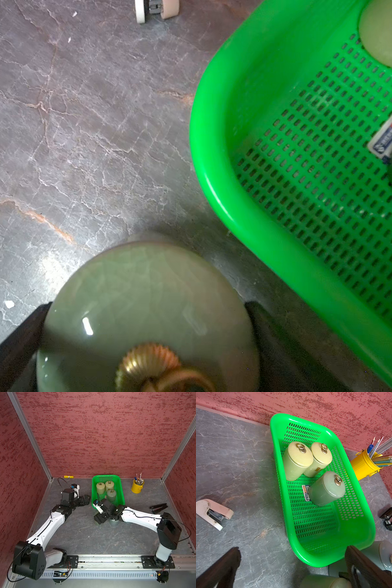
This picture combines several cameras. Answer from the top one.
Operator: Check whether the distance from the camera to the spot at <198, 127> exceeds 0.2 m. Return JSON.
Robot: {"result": false}
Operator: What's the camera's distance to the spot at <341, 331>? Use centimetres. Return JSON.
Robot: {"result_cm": 11.2}
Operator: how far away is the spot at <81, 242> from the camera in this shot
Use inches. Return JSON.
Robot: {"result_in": 7.3}
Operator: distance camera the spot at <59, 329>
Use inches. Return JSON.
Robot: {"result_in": 2.5}
